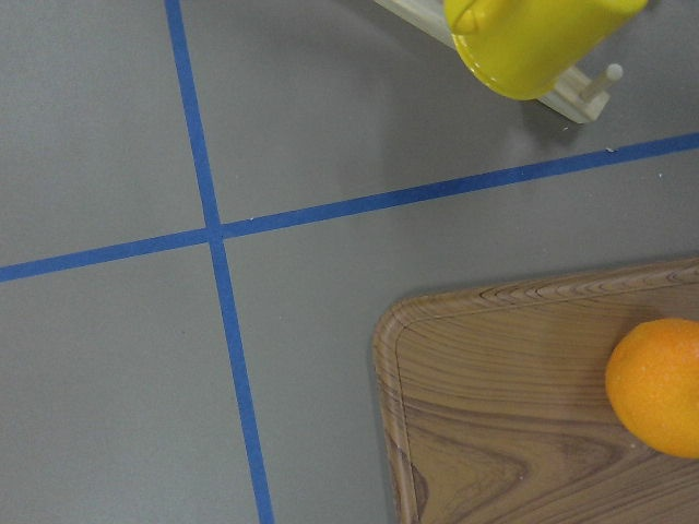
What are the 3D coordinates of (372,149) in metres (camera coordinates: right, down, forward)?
(0.016, -0.077, 0.338)

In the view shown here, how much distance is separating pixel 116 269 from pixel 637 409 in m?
0.332

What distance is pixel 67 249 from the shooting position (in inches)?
13.74

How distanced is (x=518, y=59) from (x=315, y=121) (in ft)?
0.452

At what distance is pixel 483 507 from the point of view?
32.4 centimetres

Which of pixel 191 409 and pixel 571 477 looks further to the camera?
pixel 191 409

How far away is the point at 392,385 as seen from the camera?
1.069 ft

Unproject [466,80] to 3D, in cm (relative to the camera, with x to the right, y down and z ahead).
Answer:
(7.7, -12.1, 33.4)

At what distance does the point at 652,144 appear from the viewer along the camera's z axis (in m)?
0.330

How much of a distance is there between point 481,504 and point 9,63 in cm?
43.5

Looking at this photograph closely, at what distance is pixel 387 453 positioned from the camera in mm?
333

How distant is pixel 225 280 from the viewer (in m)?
0.344

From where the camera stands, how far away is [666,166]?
1.081 feet

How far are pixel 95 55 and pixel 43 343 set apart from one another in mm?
202

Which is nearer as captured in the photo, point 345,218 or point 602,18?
point 602,18

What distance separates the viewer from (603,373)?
0.318m

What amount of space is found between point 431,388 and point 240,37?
26.4 cm

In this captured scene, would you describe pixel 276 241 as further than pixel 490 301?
Yes

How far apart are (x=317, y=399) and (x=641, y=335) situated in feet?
0.660

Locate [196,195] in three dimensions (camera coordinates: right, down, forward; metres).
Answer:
(-0.104, -0.046, 0.344)

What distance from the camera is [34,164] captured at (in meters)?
0.349
